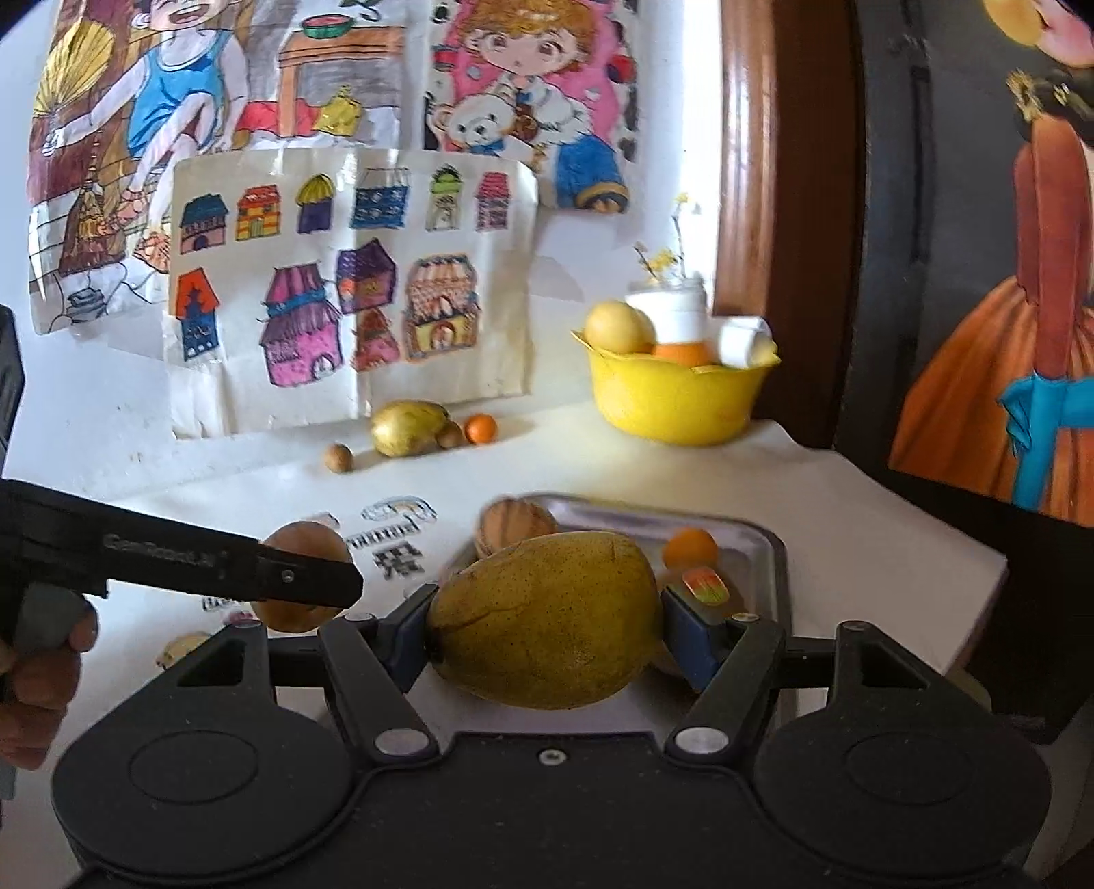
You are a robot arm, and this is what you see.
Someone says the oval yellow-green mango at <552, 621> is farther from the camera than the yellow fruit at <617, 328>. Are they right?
no
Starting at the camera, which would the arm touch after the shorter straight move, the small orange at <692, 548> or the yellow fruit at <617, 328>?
the small orange
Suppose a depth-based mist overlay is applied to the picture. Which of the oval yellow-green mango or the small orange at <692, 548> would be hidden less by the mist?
the oval yellow-green mango
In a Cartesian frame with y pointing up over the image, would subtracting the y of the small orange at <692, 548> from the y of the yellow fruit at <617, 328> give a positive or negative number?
positive
